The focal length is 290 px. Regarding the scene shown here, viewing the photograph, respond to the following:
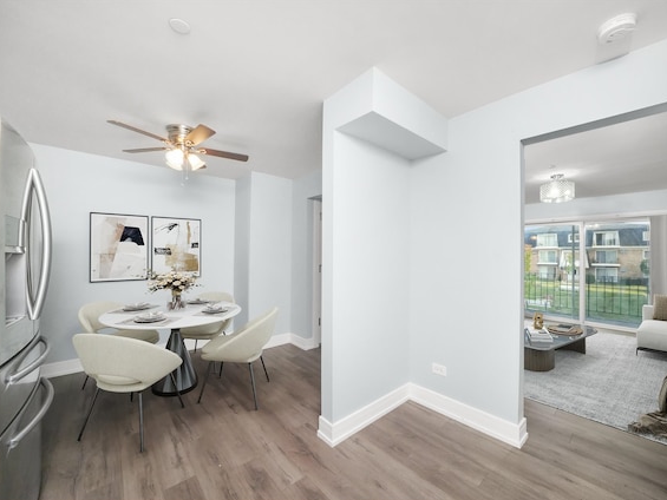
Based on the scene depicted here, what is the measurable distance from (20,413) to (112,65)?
195 cm

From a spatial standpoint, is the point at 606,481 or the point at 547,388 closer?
the point at 606,481

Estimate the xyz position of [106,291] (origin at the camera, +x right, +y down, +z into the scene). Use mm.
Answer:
(-2647, 492, 3635)

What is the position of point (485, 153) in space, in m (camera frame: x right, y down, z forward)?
(1.19, -0.74, 2.21)

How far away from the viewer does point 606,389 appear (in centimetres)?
273

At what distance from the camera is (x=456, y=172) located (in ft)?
7.83

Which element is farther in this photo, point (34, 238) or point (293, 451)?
point (293, 451)

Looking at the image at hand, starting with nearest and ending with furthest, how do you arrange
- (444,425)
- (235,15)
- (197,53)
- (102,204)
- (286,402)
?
(235,15)
(197,53)
(444,425)
(286,402)
(102,204)

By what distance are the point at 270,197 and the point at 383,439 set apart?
11.0 feet

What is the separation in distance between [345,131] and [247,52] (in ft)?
2.52

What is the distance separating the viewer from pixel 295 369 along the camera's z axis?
3.43 meters

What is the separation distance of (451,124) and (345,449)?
2.64m

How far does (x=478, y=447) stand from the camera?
197cm

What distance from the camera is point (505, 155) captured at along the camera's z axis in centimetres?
209

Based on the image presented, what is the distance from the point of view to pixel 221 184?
4.46 m

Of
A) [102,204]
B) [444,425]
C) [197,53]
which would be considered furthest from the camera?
[102,204]

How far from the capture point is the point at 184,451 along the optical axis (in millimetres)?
2015

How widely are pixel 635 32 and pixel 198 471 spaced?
3.49 meters

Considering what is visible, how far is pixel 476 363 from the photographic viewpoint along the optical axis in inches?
88.2

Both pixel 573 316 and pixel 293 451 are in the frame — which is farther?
pixel 573 316

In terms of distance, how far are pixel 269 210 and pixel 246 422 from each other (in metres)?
2.79

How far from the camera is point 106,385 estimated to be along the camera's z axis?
2123 millimetres

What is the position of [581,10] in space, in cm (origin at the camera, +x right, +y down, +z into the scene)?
(121, -117, 136)
